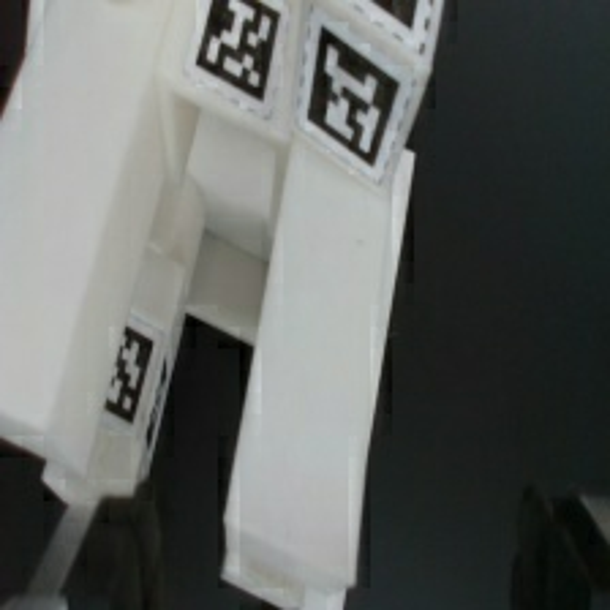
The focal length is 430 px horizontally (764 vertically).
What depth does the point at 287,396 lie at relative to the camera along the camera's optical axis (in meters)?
0.115

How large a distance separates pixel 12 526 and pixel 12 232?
0.166 metres

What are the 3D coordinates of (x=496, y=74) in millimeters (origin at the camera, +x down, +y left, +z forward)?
(-67, -99, 229)

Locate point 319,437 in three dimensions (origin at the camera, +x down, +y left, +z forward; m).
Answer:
(0.020, -0.003, 0.114)

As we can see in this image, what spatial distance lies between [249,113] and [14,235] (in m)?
0.066

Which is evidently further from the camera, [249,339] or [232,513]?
[249,339]

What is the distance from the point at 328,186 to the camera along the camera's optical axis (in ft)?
0.430

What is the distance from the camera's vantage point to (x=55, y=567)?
6.7 centimetres

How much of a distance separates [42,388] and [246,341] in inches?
5.00

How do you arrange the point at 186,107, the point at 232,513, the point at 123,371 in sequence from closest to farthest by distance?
the point at 232,513
the point at 186,107
the point at 123,371

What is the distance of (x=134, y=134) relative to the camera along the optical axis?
0.126m

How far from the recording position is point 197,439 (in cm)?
23.2

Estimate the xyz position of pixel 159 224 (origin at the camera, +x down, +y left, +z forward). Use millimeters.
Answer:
(-20, 71, 203)

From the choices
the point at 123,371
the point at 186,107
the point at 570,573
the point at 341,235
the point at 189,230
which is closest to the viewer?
the point at 570,573

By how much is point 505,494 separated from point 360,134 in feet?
0.561

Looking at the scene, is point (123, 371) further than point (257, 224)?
No

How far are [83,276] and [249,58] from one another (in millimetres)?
62

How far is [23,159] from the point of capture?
118mm

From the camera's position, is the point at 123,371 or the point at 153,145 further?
the point at 123,371

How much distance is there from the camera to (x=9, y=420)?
105 mm

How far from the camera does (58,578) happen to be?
66 mm

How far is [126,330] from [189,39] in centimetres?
8.8

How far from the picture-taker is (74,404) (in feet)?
0.384
